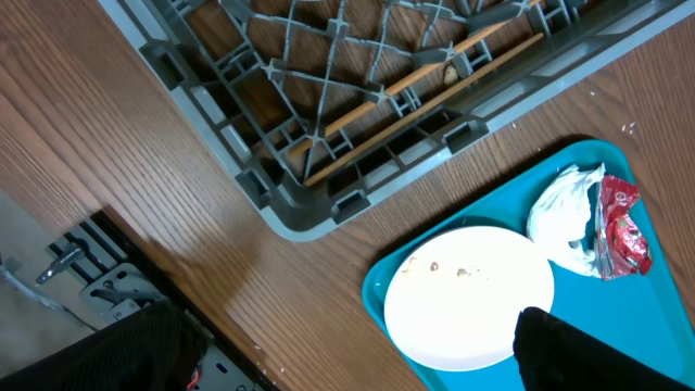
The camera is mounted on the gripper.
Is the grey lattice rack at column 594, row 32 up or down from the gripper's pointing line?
Up.
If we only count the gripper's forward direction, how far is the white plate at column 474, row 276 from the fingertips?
23.9 cm.
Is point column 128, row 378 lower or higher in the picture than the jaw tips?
Lower.
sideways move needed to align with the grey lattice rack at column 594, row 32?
18.8 cm to the right.
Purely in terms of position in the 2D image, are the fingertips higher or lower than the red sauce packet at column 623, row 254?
Lower.
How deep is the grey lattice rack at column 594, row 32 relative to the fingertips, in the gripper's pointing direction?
22.3 cm.
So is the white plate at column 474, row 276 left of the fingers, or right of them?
Right.
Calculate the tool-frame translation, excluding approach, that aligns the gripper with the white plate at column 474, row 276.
13.8 cm to the right, 17.7 cm down.
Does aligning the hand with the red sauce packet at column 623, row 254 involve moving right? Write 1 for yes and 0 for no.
1
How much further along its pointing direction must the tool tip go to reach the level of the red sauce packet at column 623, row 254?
24.2 cm.
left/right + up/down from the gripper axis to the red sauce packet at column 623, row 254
29.9 cm to the right, 15.1 cm down.
